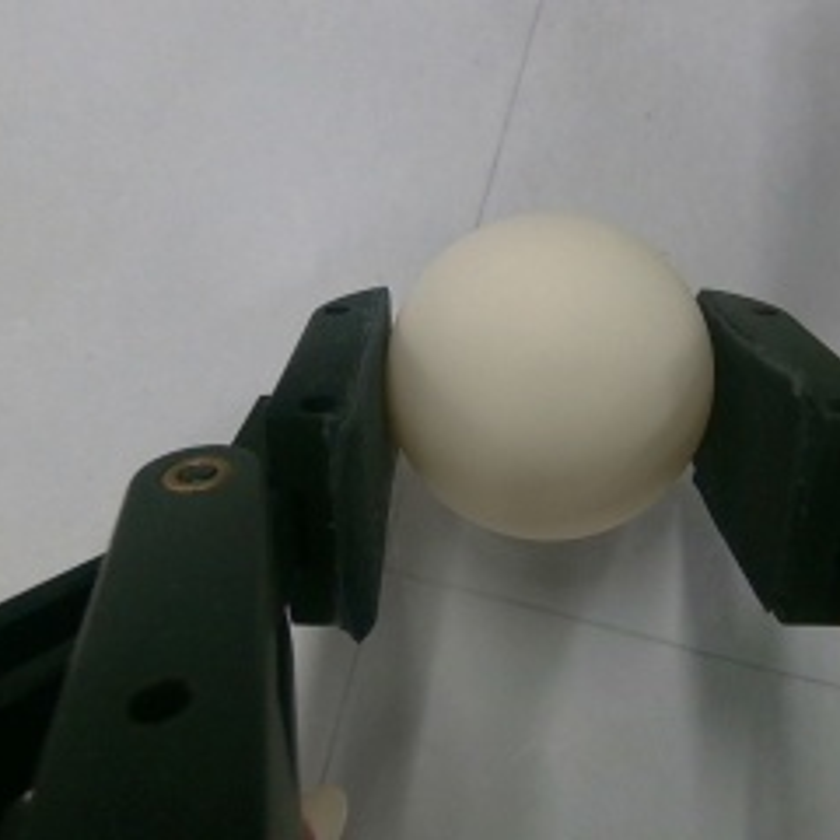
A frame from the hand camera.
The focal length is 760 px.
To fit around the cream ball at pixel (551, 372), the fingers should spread 0.033 m.
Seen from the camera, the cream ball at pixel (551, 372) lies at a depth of 0.070 m.
